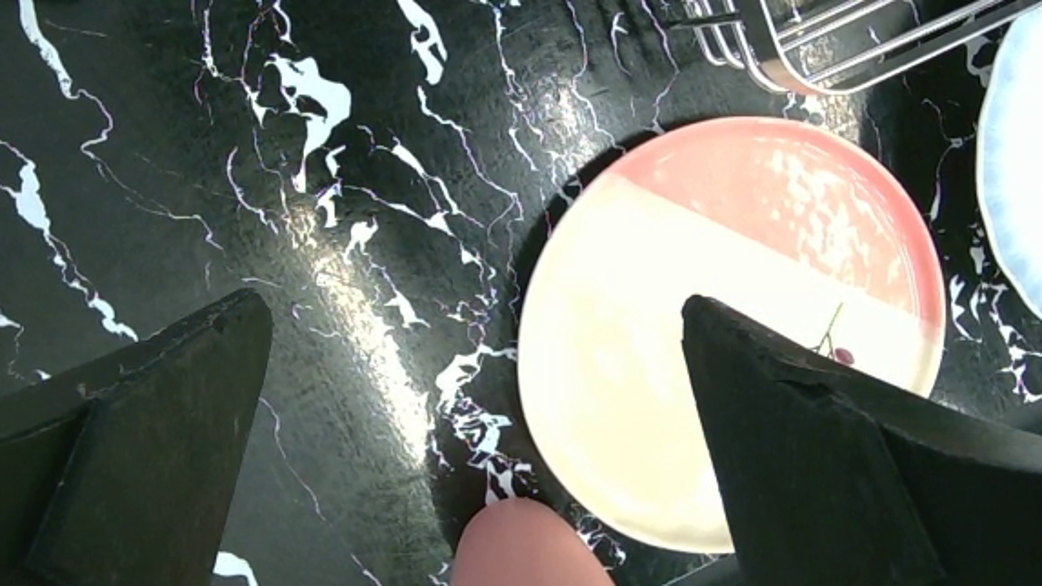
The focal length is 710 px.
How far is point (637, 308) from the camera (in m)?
0.325
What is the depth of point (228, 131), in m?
0.299
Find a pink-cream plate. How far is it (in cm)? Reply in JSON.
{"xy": [766, 215], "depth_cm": 32.6}
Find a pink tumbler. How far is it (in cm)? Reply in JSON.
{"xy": [528, 585], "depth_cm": 26.0}
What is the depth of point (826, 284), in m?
0.335
